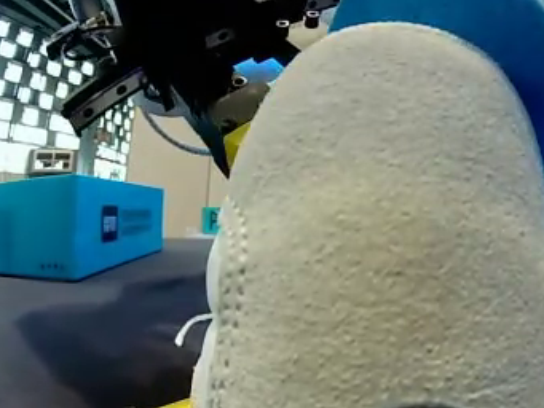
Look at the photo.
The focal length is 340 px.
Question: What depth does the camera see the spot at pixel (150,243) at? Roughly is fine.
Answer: 27in

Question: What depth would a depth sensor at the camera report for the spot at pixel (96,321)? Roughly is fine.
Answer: 10in

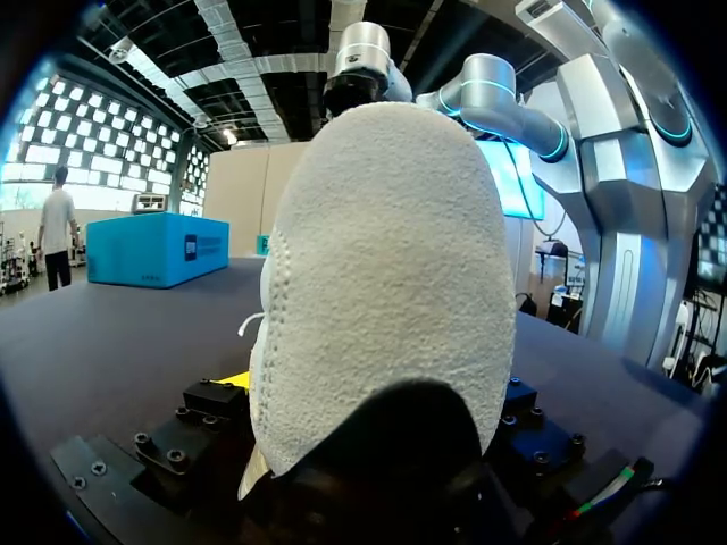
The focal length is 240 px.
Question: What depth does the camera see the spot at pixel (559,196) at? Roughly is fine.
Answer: 17in

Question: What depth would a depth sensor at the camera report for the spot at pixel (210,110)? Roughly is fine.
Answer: 149in

